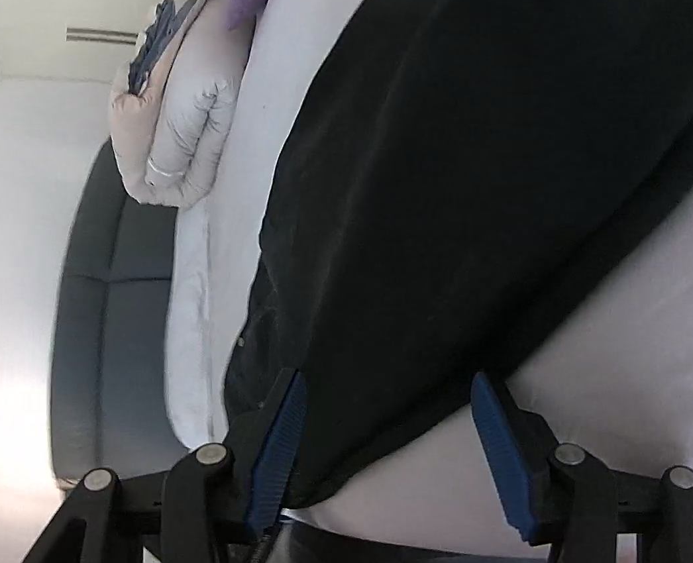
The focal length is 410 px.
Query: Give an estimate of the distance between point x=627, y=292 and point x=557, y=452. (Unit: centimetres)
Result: 5.2 cm
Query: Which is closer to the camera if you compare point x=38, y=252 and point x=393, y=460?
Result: Point x=393, y=460
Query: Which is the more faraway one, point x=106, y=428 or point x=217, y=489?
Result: Point x=106, y=428
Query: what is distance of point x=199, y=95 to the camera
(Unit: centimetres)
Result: 101.9 cm
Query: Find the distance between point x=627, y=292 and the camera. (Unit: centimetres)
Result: 9.6 cm
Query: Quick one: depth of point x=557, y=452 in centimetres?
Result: 7.7 cm
